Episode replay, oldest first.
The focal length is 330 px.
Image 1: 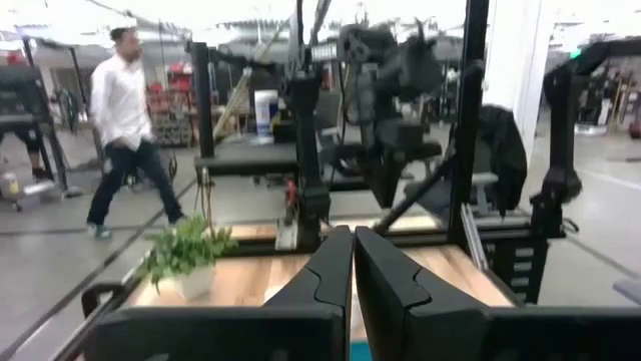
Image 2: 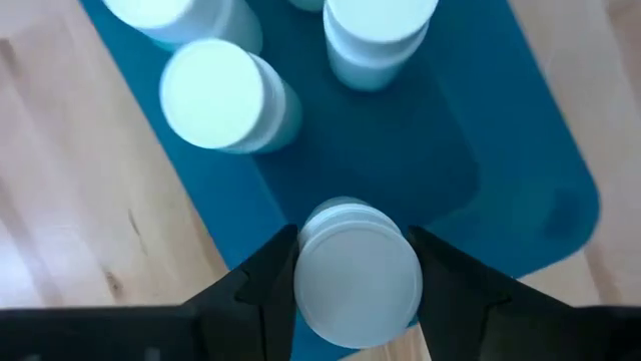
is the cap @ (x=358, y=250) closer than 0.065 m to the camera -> No
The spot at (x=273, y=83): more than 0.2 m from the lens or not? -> No
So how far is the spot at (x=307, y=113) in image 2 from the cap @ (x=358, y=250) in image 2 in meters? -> 0.11 m
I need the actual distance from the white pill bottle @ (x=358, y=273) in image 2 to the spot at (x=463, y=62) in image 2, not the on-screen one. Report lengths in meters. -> 0.13 m
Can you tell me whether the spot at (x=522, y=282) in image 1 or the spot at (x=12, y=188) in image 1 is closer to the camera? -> The spot at (x=522, y=282) in image 1
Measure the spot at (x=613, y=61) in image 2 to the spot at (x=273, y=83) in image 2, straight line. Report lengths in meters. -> 0.17 m
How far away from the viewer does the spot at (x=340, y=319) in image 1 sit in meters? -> 0.04 m
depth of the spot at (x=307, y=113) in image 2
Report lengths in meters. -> 0.18 m
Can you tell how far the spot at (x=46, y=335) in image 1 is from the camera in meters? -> 1.69 m
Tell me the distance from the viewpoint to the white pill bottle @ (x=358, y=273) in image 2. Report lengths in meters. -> 0.09 m
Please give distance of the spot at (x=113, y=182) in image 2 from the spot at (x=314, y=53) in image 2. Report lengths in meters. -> 0.14 m
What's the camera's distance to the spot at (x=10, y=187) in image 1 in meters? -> 3.18 m
